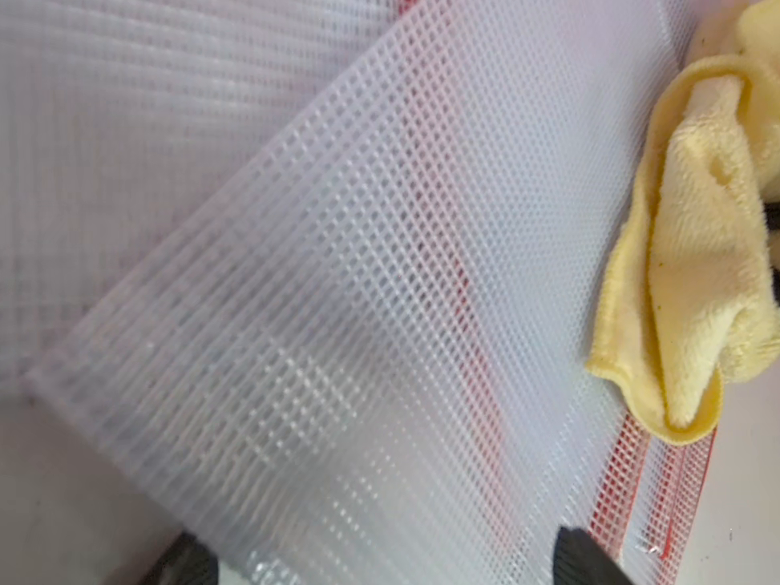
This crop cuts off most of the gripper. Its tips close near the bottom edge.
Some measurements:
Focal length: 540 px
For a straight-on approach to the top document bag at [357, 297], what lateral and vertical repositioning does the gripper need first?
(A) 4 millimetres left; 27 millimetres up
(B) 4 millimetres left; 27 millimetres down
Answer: (A)
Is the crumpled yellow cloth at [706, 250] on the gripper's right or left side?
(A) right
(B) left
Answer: (A)
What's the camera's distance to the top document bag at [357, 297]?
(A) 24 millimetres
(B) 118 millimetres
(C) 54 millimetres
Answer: (B)
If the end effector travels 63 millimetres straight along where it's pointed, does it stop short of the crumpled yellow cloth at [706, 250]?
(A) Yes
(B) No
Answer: (A)
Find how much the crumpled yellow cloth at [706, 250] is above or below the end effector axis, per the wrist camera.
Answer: 3 millimetres up
